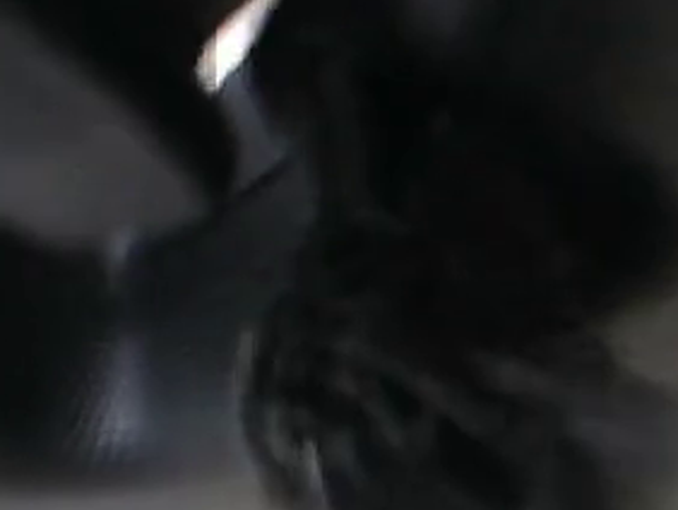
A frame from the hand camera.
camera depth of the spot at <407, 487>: 3.9 inches.
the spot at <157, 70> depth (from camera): 3.7 inches.
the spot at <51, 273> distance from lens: 6.4 inches.
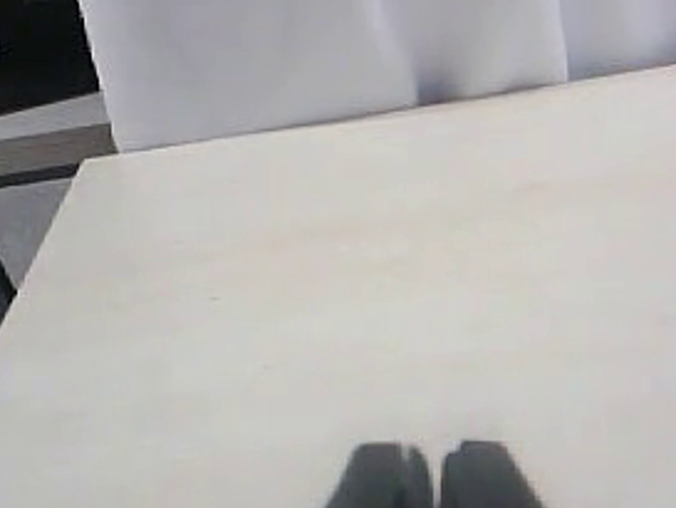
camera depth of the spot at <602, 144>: 23.8 inches.
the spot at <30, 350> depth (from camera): 21.5 inches.
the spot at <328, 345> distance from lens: 19.7 inches.
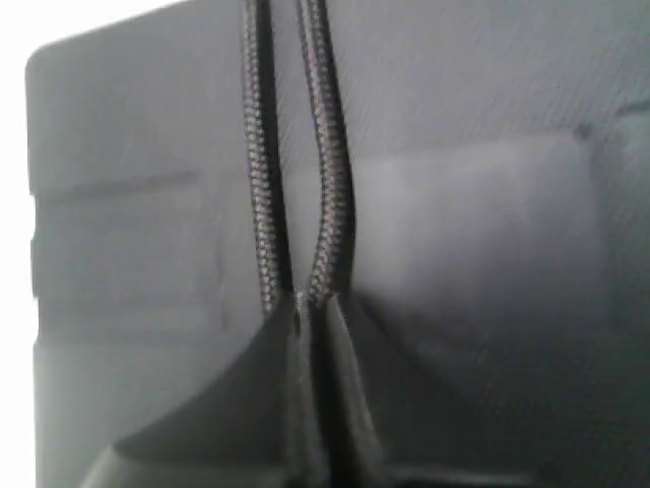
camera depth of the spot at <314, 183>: 5.1 inches.
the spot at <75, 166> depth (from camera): 6.4 inches.
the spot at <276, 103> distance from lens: 5.4 inches.
